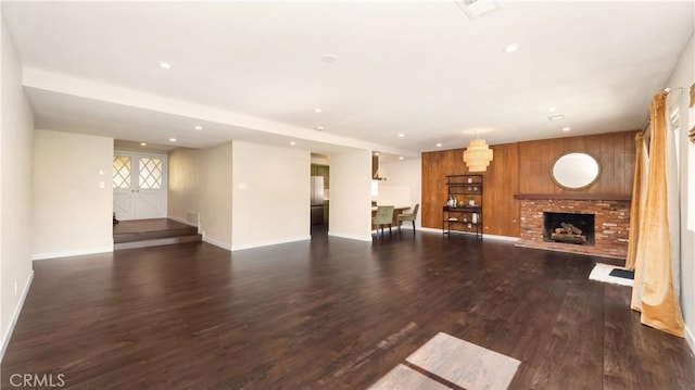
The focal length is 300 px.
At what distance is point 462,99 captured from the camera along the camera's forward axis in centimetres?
403

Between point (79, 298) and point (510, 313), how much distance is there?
15.7 ft

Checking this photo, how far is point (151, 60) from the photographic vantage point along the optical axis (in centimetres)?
284

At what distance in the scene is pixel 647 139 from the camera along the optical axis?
188 inches

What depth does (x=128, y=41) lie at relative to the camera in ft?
8.21

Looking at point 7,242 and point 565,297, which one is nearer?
point 7,242

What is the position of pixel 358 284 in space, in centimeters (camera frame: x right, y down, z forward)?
(15, 120, 397)

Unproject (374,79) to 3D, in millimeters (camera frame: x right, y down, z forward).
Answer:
(301, -1300, 3334)

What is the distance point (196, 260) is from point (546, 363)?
5.21 m

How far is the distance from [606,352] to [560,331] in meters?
0.35

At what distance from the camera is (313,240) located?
24.4 feet

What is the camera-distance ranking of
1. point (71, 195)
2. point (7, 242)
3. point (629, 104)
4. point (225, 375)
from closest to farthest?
point (225, 375) < point (7, 242) < point (629, 104) < point (71, 195)

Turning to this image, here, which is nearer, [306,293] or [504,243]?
[306,293]

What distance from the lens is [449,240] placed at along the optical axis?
7.46 metres

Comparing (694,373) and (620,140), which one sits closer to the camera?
(694,373)

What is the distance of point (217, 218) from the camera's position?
675 centimetres

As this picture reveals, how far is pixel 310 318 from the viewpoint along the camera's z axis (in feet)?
9.51

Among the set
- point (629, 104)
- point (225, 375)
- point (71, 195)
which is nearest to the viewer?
point (225, 375)

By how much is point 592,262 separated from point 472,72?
179 inches

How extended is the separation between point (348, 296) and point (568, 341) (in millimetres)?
2123

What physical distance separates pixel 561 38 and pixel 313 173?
30.3 feet

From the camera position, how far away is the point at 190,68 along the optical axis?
3.04m

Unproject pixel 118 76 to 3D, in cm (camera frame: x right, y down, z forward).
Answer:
(-251, -130, 324)
